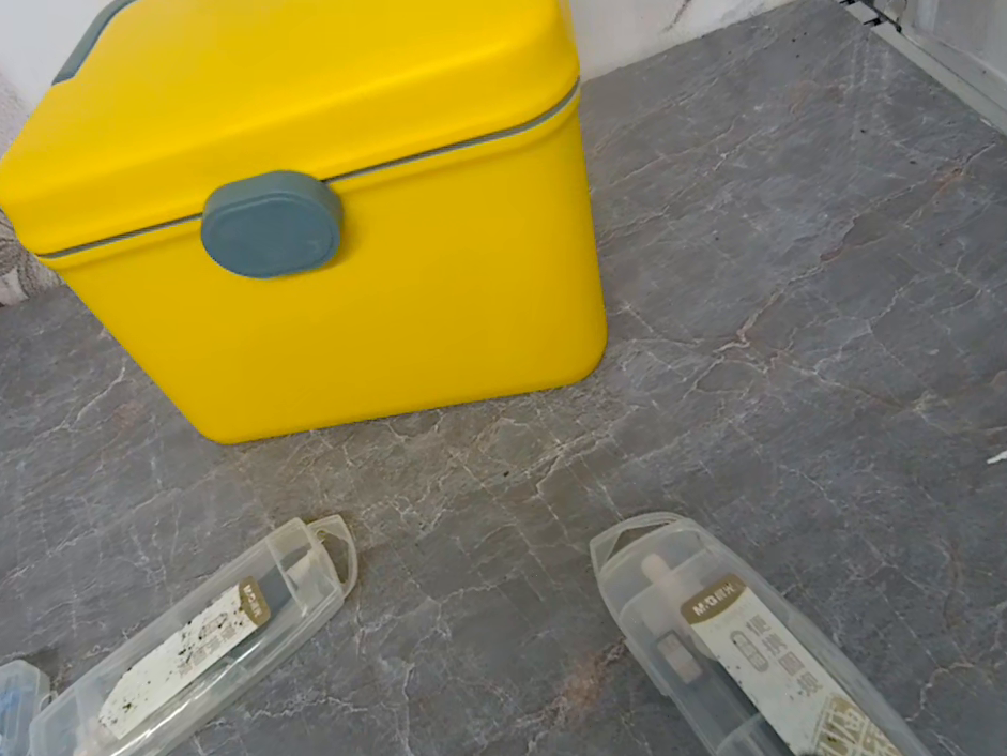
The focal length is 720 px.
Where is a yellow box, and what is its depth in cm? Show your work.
Location: (293, 174)
Edges: (11, 217), (577, 109)
Apparent size = √((577 − 11)² + (217 − 109)²) = 576 px
Real size ≈ 19.8 cm
Distance = focal length × real size ÷ apparent size = 720 × 19.8 ÷ 576 = 24.8 cm
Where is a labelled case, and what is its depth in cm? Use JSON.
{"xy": [728, 647], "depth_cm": 21.8}
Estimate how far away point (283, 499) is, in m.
0.330
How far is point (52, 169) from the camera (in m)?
0.251
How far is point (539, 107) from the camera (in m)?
0.216
